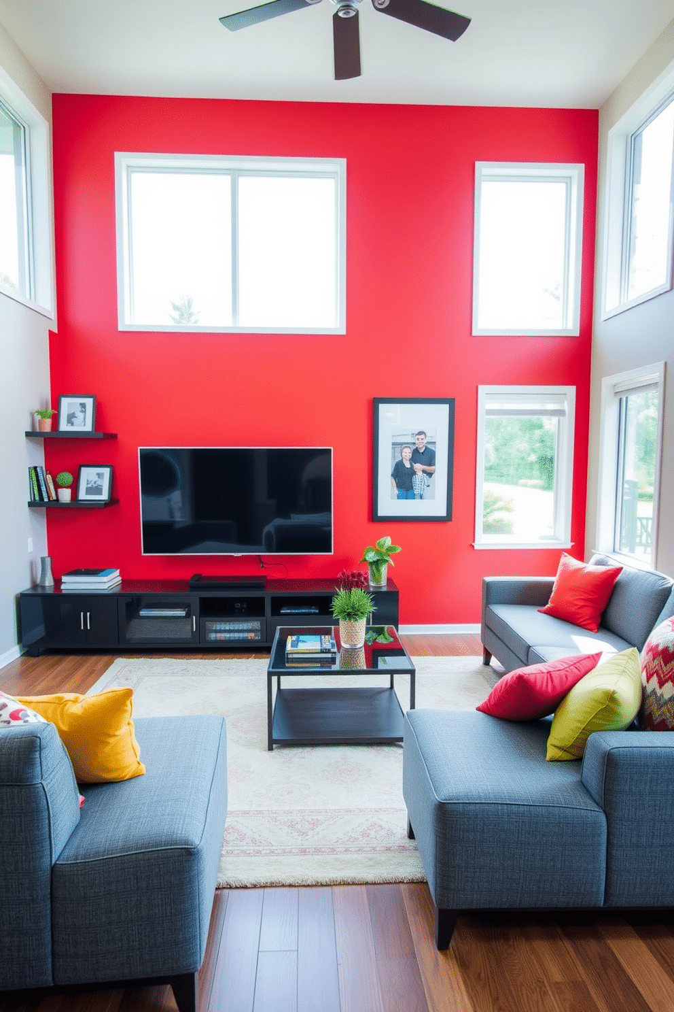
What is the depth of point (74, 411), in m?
4.46
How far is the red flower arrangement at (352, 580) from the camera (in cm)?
341.2
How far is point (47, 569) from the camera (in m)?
4.38
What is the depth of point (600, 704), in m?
1.83
